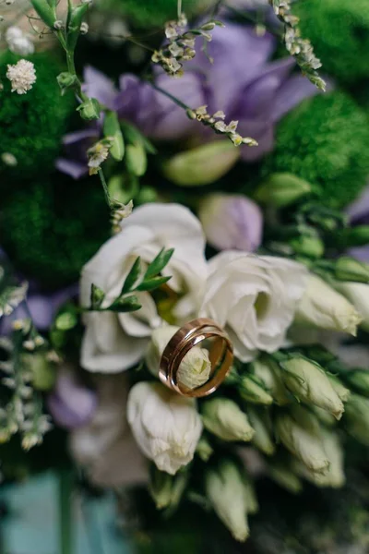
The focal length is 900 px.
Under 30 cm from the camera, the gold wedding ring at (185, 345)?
yes

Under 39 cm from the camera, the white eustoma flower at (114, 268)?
yes

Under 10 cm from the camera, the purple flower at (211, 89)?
no

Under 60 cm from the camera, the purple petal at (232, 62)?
yes

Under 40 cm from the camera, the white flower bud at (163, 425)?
yes

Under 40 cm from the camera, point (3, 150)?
yes

